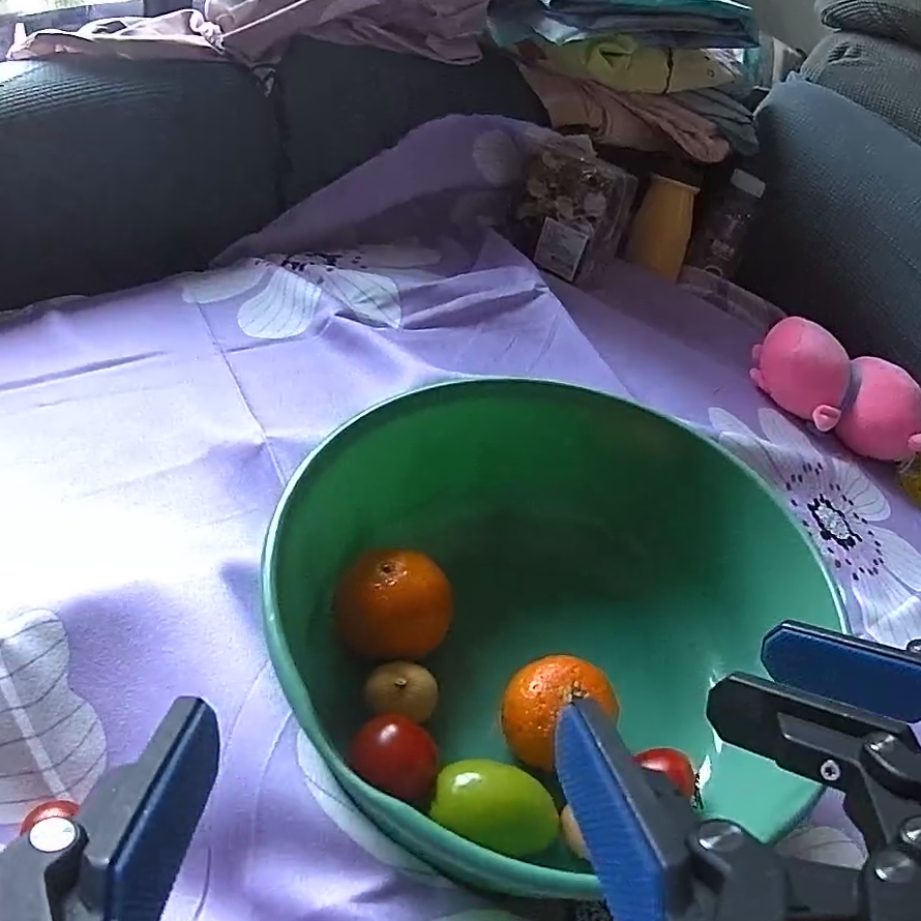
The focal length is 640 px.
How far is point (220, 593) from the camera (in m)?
0.228
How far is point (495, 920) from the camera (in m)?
0.159
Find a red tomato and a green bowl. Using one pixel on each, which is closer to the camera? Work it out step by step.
Red tomato: at (395, 756), depth ~ 19.8 cm
Green bowl: at (586, 528), depth ~ 28.9 cm
Compare the depths: 19.8 < 28.9
Answer: red tomato
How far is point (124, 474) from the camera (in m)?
0.303
